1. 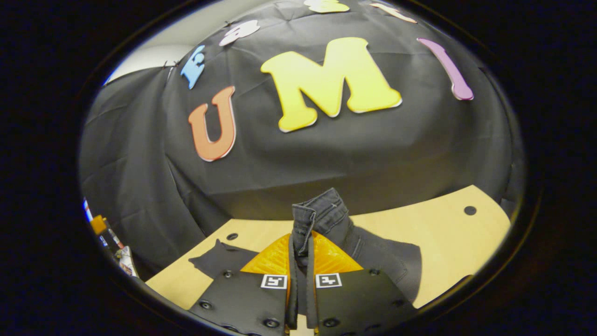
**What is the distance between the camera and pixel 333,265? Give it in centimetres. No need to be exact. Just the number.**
8

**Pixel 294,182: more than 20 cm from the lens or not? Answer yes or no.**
Yes.

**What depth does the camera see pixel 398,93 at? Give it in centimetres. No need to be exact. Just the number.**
29

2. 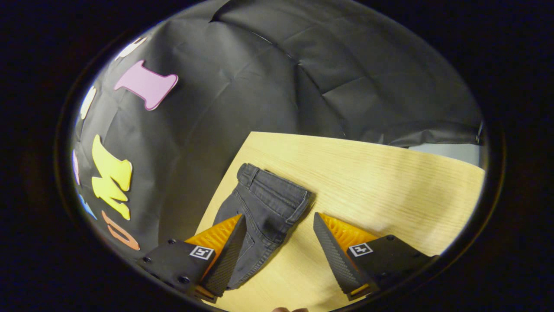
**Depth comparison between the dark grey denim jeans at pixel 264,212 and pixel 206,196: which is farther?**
pixel 206,196

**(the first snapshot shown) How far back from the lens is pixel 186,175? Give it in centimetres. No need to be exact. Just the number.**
62

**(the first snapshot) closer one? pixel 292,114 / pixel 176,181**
pixel 292,114

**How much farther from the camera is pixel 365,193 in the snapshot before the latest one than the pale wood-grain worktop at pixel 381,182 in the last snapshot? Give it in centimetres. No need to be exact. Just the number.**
32

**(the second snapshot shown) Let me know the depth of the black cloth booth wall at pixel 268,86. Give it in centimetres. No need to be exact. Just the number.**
48

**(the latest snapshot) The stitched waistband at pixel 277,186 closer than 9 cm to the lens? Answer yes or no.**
No.

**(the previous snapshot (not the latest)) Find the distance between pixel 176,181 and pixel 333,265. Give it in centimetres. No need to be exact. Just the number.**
90

